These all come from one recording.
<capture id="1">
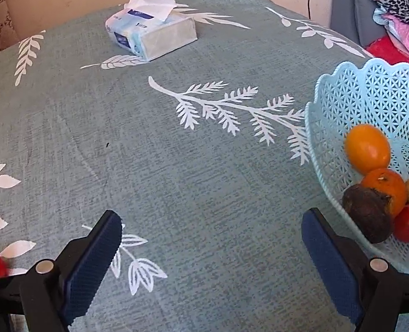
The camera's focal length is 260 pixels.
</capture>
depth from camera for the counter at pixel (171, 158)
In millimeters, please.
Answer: 224 mm.
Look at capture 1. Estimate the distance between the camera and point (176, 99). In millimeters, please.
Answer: 274 mm.
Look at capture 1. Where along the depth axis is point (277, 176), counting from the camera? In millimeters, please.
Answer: 203 mm.
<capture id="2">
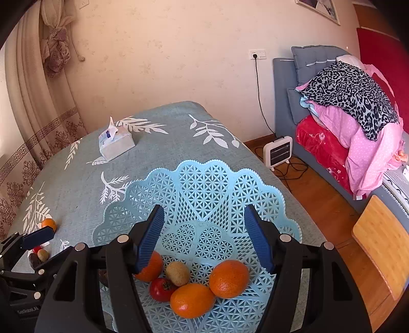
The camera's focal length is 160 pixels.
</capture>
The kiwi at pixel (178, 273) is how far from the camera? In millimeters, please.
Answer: 127 mm.
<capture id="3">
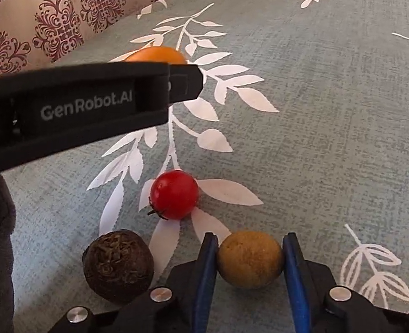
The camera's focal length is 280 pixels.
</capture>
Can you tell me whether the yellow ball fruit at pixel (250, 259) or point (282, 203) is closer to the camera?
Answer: The yellow ball fruit at pixel (250, 259).
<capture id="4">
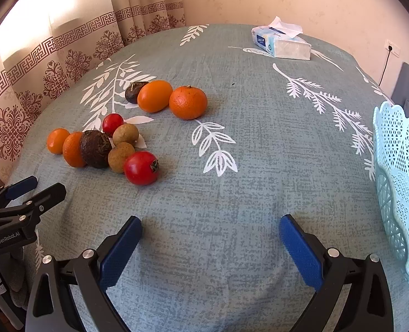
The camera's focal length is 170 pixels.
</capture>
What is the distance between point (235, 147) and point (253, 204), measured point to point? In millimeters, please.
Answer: 54 mm.
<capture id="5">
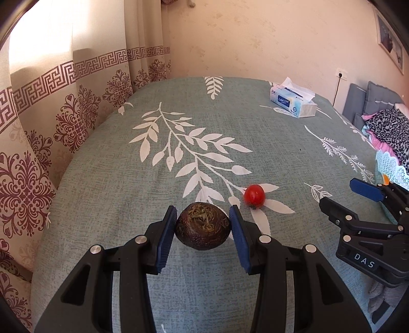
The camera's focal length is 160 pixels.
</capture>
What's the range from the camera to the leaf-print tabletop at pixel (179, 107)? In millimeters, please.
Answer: 362 mm.
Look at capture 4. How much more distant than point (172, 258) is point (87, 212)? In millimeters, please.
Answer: 25 mm.
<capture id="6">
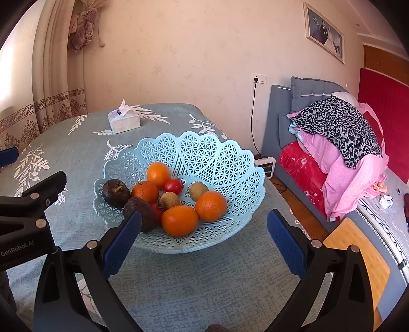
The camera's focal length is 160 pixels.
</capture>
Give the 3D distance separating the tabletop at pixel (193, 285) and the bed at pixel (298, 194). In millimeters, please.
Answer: 1375 mm.
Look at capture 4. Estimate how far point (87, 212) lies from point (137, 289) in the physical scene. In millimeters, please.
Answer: 81 mm.
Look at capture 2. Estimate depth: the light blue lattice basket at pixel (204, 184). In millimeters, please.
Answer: 201 mm.
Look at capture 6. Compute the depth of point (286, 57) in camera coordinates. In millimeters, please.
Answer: 1167 mm.
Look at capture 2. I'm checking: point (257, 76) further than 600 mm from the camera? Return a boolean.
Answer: True
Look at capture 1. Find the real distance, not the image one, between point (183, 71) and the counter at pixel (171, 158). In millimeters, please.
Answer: 136 mm.
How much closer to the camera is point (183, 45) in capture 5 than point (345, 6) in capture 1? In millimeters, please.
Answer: 297 mm.
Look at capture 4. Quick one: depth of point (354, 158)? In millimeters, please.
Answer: 124 mm.
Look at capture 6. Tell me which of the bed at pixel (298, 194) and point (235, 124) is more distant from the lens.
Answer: Point (235, 124).
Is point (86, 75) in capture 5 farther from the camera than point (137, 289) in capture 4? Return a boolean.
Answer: True
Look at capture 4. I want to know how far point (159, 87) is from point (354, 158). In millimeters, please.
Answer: 228 mm.
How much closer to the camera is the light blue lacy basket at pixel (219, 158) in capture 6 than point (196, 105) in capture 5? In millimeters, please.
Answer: 112 mm.
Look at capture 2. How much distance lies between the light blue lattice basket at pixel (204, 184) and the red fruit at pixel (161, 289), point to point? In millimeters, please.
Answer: 135 mm.
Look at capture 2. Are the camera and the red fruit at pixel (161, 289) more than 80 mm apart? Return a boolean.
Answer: True
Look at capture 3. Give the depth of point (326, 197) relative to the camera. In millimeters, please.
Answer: 145 mm.
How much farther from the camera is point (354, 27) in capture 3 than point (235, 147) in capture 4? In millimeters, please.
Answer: 116 mm.
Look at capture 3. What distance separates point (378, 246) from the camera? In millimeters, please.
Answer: 119 mm.
